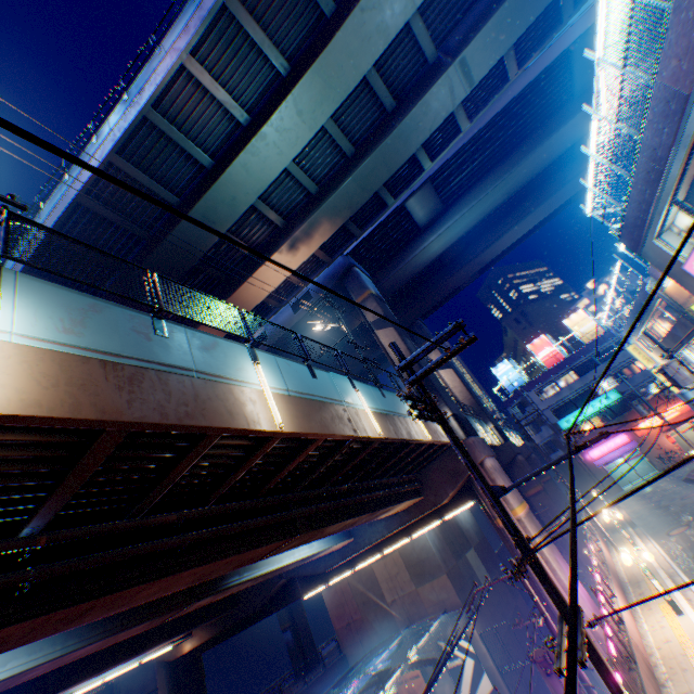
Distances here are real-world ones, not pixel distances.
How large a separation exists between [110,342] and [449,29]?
21.6 m

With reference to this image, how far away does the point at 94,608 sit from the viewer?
22.9 ft

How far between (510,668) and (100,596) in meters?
30.0

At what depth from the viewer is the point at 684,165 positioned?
35.2 feet

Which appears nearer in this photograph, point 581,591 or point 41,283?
point 41,283

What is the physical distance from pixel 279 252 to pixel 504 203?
22.6 metres

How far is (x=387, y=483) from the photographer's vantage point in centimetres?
1797

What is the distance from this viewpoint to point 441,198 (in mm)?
27922

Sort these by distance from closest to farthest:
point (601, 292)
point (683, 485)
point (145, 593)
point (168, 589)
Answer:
point (145, 593) → point (168, 589) → point (683, 485) → point (601, 292)

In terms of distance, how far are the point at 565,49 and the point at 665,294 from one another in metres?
16.9

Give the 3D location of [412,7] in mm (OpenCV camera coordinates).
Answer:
(2753, -14267, 14562)

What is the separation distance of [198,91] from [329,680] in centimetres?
4002

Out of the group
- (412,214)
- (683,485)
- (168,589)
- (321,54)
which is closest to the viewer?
(168,589)

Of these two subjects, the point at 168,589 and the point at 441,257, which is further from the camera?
the point at 441,257

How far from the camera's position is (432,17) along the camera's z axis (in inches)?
650

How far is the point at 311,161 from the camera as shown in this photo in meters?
19.4

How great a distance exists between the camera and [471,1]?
658 inches

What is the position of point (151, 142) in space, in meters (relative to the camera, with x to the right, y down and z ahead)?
(-8.91, -9.31, 15.80)

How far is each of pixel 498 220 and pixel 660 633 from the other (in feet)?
101

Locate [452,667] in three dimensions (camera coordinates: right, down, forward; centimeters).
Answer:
(772, 2339, 2533)

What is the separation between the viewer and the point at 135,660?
23.2 m

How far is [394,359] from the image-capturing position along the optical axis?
2398 centimetres

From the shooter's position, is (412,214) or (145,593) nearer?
(145,593)
